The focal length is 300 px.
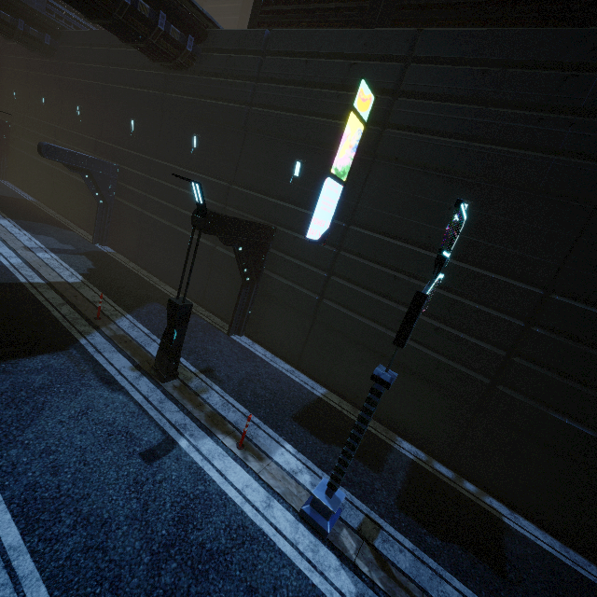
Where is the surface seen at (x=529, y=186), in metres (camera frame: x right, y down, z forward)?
(6.04, -2.94, 7.81)

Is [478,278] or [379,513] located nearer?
[379,513]

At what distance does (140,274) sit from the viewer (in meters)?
16.1

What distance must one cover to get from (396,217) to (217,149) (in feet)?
29.4

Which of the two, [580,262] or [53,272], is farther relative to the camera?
[53,272]

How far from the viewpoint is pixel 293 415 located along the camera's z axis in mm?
9203

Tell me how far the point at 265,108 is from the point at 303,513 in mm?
13652

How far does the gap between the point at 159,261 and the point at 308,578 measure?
15.4 metres

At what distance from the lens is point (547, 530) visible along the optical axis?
8.16 metres

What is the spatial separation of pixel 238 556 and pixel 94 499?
8.90ft

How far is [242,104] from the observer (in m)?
12.8

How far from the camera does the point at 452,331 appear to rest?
29.3ft

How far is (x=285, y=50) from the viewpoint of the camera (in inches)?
444

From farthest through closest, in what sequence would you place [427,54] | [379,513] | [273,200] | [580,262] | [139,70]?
1. [139,70]
2. [273,200]
3. [427,54]
4. [580,262]
5. [379,513]

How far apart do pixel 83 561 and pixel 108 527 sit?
0.51 m

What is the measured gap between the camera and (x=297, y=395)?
10305 millimetres

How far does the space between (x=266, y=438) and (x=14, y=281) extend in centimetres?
1125

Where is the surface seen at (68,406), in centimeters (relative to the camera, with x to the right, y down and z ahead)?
(-530, 248, 688)

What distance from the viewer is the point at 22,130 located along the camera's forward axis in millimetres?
24453

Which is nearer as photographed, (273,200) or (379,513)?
(379,513)

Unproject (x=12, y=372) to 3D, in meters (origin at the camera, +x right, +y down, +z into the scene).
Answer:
(-6.94, 1.80, 7.25)

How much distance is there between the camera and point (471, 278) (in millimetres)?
8570

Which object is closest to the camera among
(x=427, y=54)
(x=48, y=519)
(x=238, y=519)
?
(x=48, y=519)
